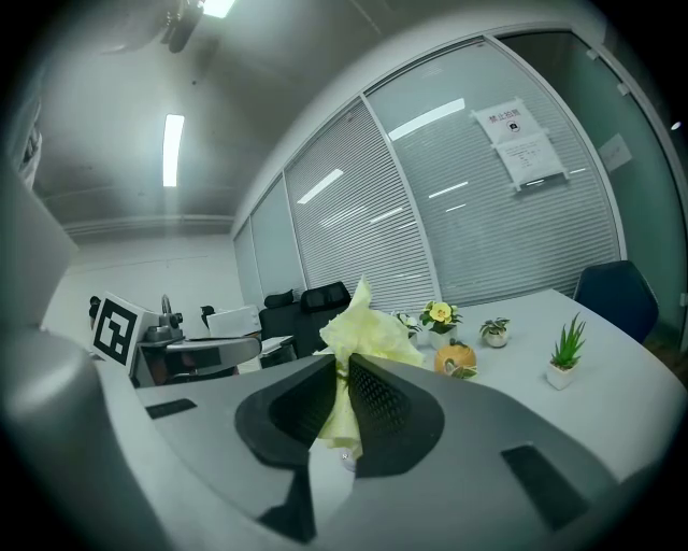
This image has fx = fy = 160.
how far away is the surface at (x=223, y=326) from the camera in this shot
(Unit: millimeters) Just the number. 1209
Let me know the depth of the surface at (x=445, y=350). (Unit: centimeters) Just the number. 32
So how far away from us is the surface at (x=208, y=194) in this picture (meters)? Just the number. 2.26
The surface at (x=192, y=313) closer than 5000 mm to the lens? Yes
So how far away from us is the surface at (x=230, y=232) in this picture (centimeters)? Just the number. 318
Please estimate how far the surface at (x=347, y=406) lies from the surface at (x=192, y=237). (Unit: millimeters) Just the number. 4015
